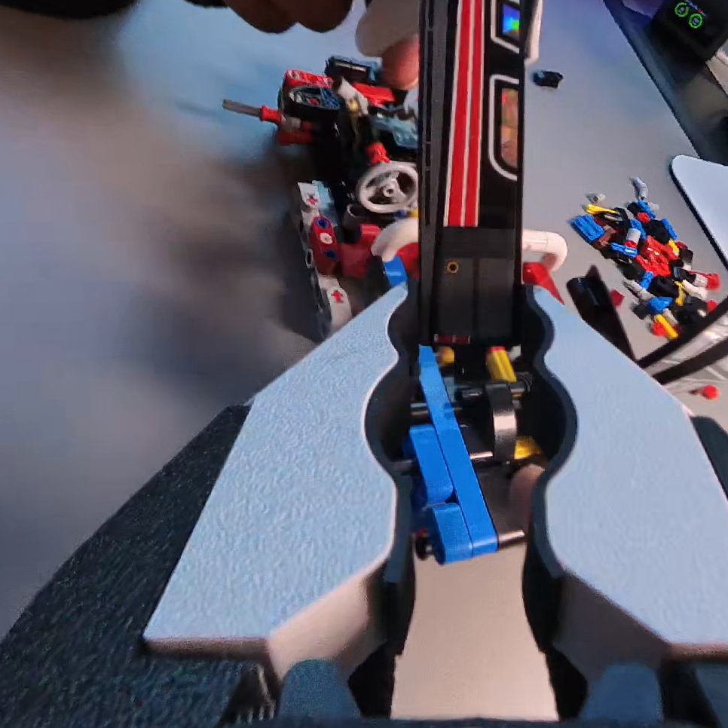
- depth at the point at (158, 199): 9.9 in
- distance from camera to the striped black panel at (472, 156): 5.1 in
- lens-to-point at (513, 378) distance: 7.1 in
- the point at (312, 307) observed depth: 9.6 in
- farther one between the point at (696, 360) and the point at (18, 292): the point at (18, 292)
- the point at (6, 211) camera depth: 9.0 in
